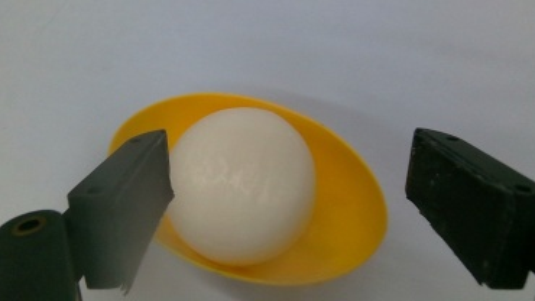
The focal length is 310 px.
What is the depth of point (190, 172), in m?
0.132
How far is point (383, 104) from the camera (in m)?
0.196
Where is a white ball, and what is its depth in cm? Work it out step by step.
Pixel: (242, 159)
Opposite edges: (241, 109), (241, 264)
Size in the image = 264 − 109 = 155 px
Physical size ≈ 6.4 cm
Distance = focal length × physical size / size in the image = 310 × 6.4 / 155 = 12.8 cm
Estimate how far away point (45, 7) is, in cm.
30.0
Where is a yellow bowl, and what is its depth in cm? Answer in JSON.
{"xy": [340, 240], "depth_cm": 13.8}
